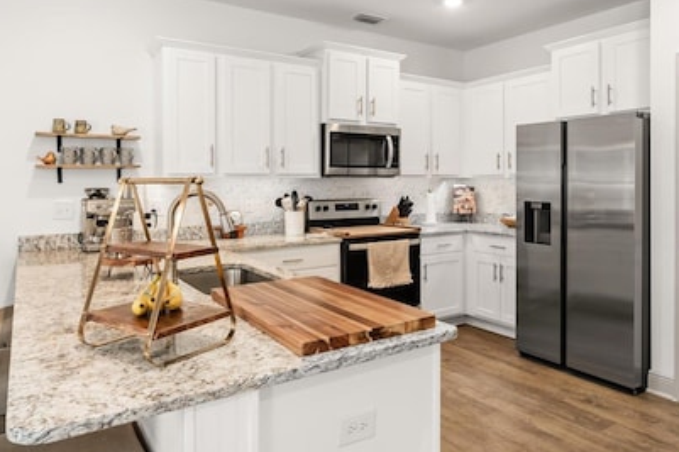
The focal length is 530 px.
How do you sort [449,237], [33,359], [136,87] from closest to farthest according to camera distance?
[33,359] < [136,87] < [449,237]

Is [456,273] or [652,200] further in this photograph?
[456,273]

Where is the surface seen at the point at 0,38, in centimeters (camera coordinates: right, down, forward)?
(-214, -120, 346)

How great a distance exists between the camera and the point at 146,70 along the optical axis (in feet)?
12.8

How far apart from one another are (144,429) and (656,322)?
10.3 feet

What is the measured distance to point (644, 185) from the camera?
3.22 metres

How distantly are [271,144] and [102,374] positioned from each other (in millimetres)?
3060

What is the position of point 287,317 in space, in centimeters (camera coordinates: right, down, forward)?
(-15, 26, 156)

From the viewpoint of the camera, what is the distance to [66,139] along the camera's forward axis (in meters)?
3.66

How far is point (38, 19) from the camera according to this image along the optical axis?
140 inches

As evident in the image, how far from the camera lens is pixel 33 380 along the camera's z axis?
123 centimetres

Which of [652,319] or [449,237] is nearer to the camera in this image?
[652,319]

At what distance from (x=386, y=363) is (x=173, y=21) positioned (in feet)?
11.4

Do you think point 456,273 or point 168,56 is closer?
point 168,56

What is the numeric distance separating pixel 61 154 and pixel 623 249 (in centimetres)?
370

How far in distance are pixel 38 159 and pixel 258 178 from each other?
5.01 ft

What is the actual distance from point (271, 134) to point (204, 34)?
3.10ft

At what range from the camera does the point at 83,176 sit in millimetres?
3746

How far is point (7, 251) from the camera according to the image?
356cm

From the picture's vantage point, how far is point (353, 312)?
160 cm

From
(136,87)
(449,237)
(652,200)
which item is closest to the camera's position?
(652,200)

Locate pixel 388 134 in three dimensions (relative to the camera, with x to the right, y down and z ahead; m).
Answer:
(0.45, -0.82, 4.64)

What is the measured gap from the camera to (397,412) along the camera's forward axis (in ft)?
4.85
